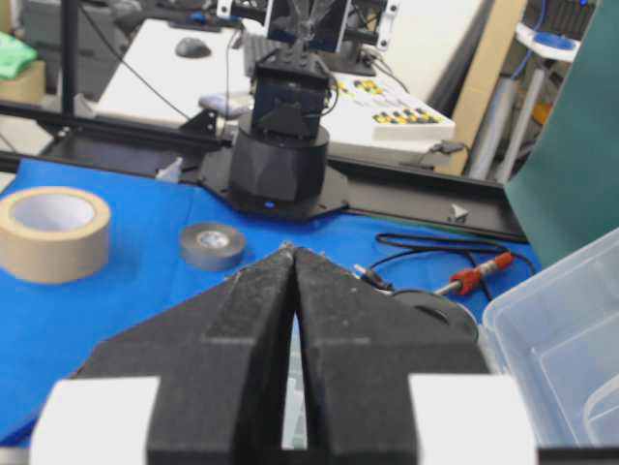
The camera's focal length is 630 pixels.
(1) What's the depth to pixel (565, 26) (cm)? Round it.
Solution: Pixel (565, 26) sits about 252 cm away.
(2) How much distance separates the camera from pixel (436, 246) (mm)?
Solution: Around 752 mm.
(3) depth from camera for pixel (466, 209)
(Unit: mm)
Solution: Close to 885 mm.
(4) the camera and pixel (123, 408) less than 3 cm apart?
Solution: No.
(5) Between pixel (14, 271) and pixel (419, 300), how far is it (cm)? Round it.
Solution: Roughly 36 cm in a straight line.
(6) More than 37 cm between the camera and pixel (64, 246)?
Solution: Yes.
